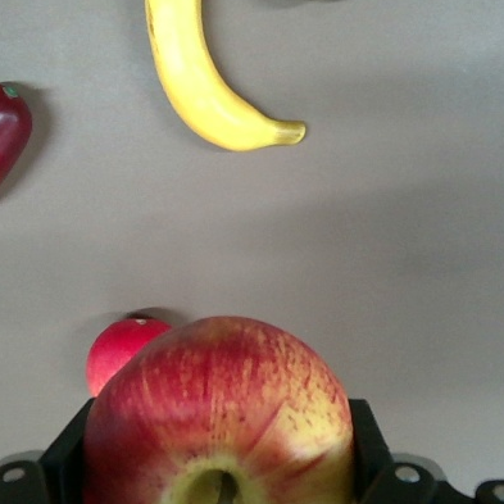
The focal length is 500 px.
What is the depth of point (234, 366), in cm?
12.5
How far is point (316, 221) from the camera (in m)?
0.402
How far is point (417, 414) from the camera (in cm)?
46.3
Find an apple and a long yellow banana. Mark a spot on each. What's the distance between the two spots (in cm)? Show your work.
Apple: at (218, 439), depth ≈ 11.7 cm
Long yellow banana: at (218, 114), depth ≈ 34.3 cm
Difference in the image plane ≈ 13.7 cm
Depth difference = 34.3 − 11.7 = 22.6 cm
Total distance = √(difference in the image plane² + depth difference²) = √(13.7² + 22.6²) = 26.4 cm
